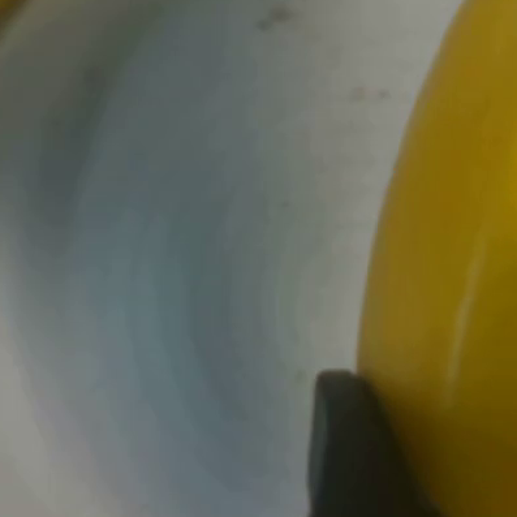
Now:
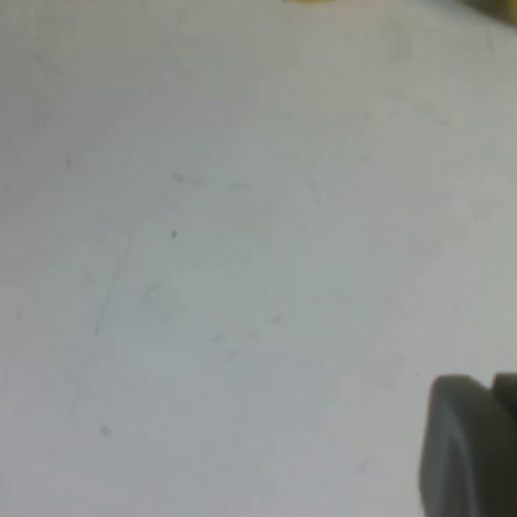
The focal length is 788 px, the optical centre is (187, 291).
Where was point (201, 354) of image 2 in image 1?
out of view
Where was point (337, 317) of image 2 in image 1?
out of view
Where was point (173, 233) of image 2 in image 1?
out of view
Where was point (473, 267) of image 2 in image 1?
out of view
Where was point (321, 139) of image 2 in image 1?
out of view
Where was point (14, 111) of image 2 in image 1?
out of view
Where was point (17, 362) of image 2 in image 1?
out of view
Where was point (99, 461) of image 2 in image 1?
out of view
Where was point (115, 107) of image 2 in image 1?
out of view
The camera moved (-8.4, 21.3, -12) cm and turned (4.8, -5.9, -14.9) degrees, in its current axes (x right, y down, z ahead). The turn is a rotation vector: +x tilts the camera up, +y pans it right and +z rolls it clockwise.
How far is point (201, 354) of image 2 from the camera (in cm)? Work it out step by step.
Match in image 1: out of view, so can't triangulate
Estimated depth ~ 33.4 cm
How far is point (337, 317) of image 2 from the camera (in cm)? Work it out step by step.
Match in image 1: out of view, so can't triangulate
Estimated depth ~ 32.6 cm
